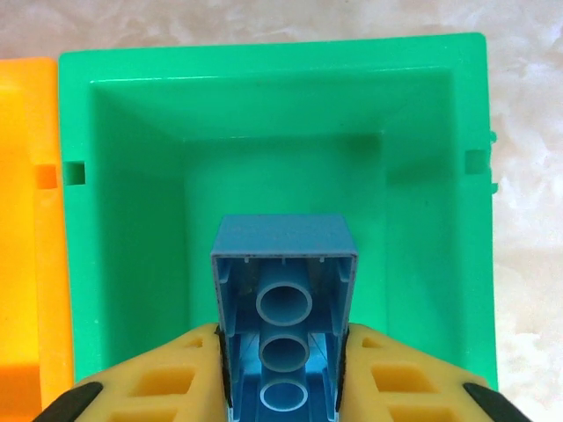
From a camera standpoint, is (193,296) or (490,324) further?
(193,296)

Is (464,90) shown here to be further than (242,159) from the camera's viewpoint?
No

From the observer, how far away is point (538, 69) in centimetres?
16.7

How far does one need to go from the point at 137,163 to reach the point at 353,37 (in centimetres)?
12.1

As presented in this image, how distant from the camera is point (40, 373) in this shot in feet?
0.336

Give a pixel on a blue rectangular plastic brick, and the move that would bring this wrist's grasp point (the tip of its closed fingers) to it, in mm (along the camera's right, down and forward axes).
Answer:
(283, 265), offset (0, -24, -15)

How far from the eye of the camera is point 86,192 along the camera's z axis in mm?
99

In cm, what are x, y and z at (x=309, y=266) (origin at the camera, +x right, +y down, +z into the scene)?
(0.7, 1.2, 8.3)

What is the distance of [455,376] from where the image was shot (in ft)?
0.210

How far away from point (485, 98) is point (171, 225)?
0.417ft

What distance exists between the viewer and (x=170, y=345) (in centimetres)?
7.8

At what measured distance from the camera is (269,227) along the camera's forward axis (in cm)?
8.0

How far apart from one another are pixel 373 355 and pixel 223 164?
12.5 cm

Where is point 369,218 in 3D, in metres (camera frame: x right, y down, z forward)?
(0.044, 0.002, 0.171)

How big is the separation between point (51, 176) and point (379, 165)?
0.444 ft

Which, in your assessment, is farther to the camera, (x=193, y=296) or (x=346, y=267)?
(x=193, y=296)

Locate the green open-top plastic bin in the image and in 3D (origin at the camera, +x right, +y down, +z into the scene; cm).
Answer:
[265, 66], at (-0.5, -4.1, 9.6)

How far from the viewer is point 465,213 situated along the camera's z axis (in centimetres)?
9.6

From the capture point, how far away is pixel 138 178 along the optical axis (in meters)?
0.125
